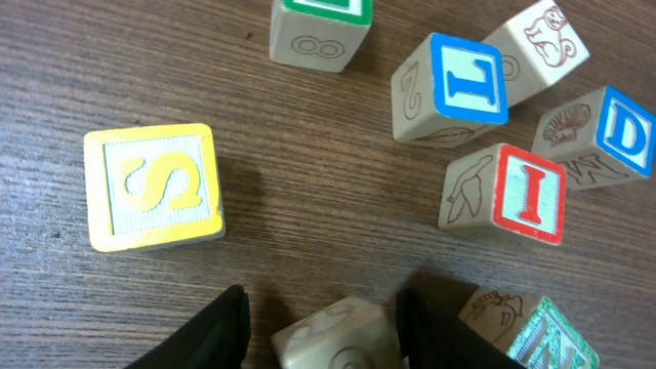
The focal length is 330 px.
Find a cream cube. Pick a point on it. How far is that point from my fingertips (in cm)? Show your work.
Where the fingertips would meet: pixel (325, 303), depth ≈ 9.5 cm
Cream cube: pixel (538, 42), depth ≈ 12.7 cm
Ahead = object depth - fingertip depth = 12.7 - 9.5 = 3.2 cm
Right of the fingertips ≈ 8.2 cm
Down from the fingertips ≈ -8.9 cm
Straight-line distance = sqrt(ahead^2 + right^2 + down^2) = sqrt(3.2^2 + 8.2^2 + (-8.9)^2) = 12.5 cm
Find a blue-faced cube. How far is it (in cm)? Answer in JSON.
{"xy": [596, 132], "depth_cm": 12.7}
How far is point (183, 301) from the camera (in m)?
0.106
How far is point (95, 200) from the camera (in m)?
0.079
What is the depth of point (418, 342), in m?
0.081
